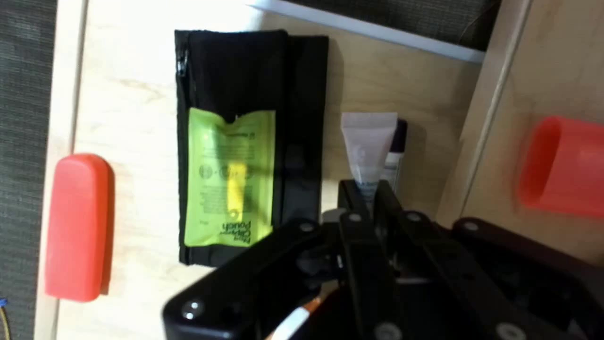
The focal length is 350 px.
Does this frame include the green packet?
Answer: Yes
What distance separates the black pouch from the camera? (Unit: centimeters) Use a full sentence.
Answer: The distance from the camera to the black pouch is 23.5 centimeters.
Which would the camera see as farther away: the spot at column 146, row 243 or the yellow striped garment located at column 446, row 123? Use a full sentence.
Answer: I can't answer that: there isn't a yellow striped garment in the photo.
How far back from the lens is the red case located at column 75, row 226? (Unit: centimeters) Use a full sentence.
Answer: Measured from the camera, the red case located at column 75, row 226 is 26.1 centimeters away.
Is there a small white tube in this image?
Answer: Yes
Range to the spot at column 486, row 87? (Unit: centimeters) Use a full sentence.
Answer: The depth of the spot at column 486, row 87 is 17.6 centimeters.
